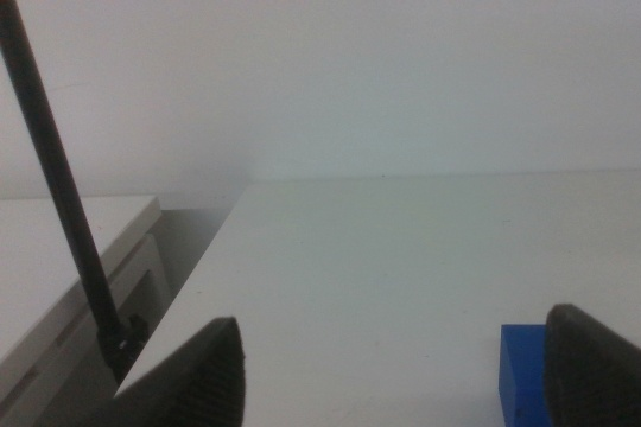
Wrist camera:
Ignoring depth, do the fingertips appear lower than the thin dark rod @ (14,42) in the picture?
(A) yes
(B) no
(A)
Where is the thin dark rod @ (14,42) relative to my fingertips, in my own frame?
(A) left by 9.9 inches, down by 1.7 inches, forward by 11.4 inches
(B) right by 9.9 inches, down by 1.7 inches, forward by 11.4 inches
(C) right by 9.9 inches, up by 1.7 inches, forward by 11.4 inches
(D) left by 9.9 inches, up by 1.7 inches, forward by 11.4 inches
(D)
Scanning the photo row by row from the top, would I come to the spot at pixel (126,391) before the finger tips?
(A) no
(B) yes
(A)
